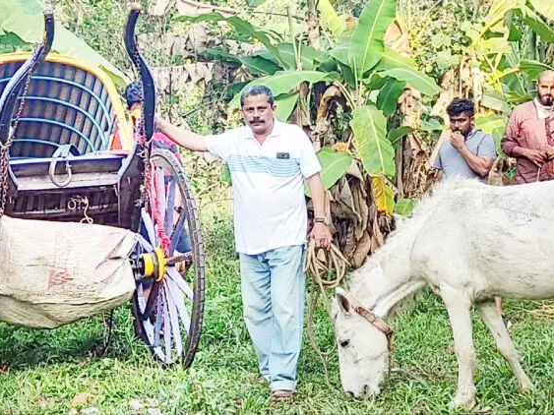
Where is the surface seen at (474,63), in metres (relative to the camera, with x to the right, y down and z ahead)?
(1.75, -1.28, 7.78)

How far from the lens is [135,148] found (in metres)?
5.20

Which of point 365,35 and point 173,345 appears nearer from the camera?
point 173,345

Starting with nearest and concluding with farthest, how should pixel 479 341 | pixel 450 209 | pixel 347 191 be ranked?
1. pixel 450 209
2. pixel 479 341
3. pixel 347 191

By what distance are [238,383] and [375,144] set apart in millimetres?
2192

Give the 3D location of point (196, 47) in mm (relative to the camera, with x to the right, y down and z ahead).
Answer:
(-972, -1927, 10495)

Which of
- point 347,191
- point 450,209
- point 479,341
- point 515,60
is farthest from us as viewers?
point 515,60

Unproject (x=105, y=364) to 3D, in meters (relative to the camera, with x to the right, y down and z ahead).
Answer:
(-1.14, 1.04, 5.78)

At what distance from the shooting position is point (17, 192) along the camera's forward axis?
5.01m

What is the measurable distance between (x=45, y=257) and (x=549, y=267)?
278cm

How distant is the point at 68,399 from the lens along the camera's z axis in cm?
522

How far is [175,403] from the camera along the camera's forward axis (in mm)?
4968

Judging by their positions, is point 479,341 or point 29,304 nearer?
point 29,304

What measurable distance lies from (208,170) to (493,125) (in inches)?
184

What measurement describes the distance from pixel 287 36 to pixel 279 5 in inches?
183

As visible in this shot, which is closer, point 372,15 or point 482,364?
point 482,364

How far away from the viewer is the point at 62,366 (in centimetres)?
581

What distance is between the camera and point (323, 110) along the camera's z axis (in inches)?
306

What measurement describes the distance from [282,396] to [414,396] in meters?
0.76

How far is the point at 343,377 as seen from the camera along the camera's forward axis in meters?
5.08

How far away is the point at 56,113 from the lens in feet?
20.3

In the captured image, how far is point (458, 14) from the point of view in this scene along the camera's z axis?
8514 millimetres

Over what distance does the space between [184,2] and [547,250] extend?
28.7ft
